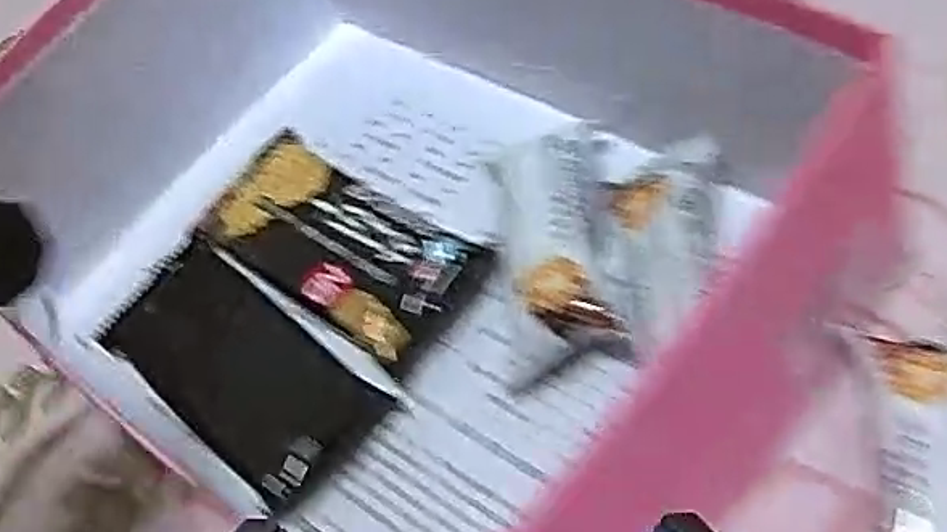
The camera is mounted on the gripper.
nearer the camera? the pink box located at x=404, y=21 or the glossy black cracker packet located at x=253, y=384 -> the glossy black cracker packet
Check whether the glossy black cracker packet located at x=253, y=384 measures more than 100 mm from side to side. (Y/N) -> N
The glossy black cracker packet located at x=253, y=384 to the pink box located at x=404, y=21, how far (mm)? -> 170 mm
